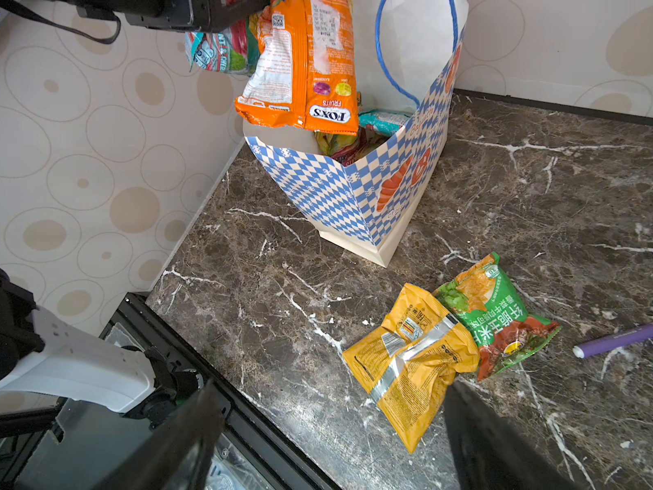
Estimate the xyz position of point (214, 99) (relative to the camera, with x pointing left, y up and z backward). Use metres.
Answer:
(0.287, 0.348, -0.707)

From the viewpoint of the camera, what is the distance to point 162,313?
64.3 centimetres

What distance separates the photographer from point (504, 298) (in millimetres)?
386

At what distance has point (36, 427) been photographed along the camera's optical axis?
0.62 m

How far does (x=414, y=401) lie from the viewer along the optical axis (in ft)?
1.23

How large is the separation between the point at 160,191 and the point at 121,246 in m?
0.15

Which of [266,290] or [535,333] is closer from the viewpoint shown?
[535,333]

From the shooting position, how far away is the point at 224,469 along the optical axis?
0.47 m

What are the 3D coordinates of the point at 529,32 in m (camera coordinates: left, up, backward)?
(-0.347, 0.338, -0.459)

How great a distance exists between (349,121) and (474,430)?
0.28 metres

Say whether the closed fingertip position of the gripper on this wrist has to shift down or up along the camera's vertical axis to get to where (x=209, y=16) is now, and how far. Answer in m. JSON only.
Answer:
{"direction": "up", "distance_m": 0.197}

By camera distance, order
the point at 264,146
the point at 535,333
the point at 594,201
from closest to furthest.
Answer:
the point at 264,146 → the point at 535,333 → the point at 594,201

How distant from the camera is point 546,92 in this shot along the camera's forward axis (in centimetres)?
51.7

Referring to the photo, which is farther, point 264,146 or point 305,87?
point 264,146

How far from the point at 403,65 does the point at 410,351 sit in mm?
411

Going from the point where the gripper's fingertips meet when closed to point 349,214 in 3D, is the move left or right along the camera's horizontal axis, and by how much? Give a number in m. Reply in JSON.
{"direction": "right", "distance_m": 0.028}

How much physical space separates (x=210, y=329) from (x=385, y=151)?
1.651 ft

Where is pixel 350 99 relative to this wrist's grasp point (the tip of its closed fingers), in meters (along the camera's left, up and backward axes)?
(-0.023, 0.190, -0.186)

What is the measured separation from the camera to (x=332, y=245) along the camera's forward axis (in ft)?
1.82

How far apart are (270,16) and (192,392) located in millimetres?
550

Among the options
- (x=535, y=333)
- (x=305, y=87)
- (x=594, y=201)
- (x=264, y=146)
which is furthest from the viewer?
(x=594, y=201)

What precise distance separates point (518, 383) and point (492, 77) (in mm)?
533

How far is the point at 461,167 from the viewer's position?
52.1cm

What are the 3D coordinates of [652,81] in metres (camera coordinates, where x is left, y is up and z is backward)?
(-0.521, 0.244, -0.425)

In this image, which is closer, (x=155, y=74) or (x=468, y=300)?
(x=468, y=300)

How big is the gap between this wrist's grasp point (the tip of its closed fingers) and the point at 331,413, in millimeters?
415

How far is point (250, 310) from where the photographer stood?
56.6cm
